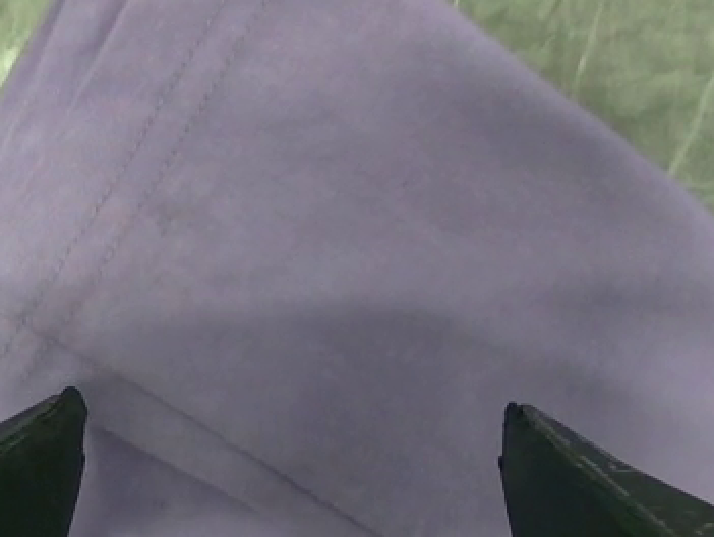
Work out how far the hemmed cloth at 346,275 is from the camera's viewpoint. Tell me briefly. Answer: The distance from the camera to the hemmed cloth at 346,275 is 16.3 cm.
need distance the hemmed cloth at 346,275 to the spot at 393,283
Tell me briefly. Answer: The straight-line distance between the hemmed cloth at 346,275 and the spot at 393,283 is 1.0 cm.
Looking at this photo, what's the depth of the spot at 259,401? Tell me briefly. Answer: The spot at 259,401 sits 16.3 cm from the camera.
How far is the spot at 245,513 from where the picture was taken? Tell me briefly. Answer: The spot at 245,513 appears at a camera distance of 16.5 cm.
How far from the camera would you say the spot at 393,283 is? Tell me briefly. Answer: Measured from the camera, the spot at 393,283 is 16.5 cm away.
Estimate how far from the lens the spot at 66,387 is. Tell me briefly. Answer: The spot at 66,387 is at a depth of 15.5 cm.
